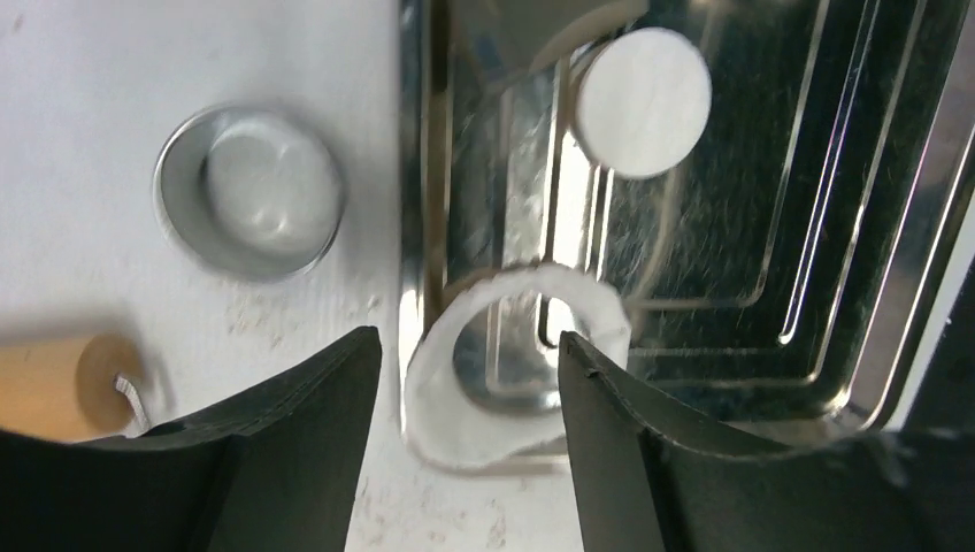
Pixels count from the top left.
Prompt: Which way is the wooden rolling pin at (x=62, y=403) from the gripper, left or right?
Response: Left

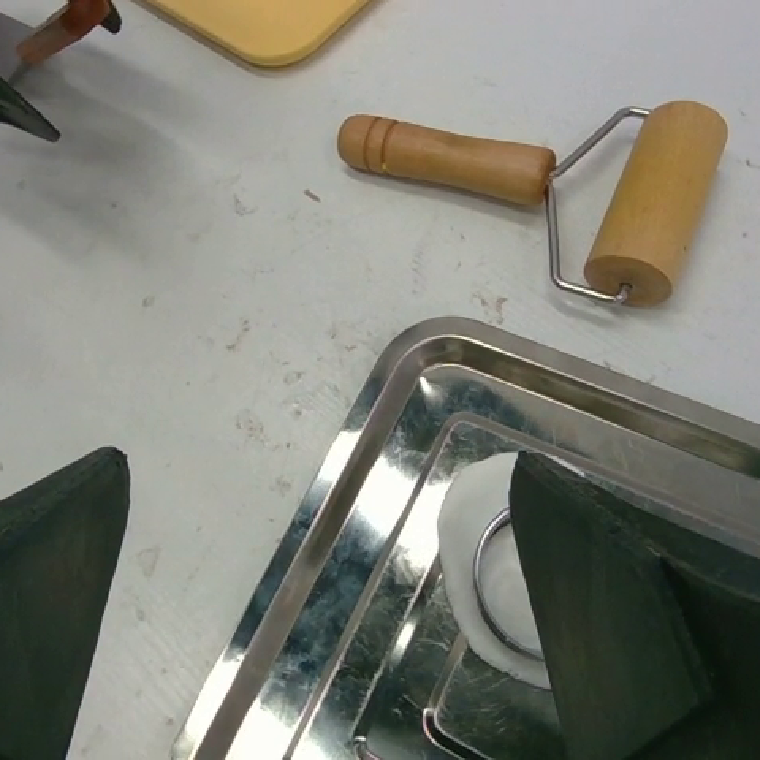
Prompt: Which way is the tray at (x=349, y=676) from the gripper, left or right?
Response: Right

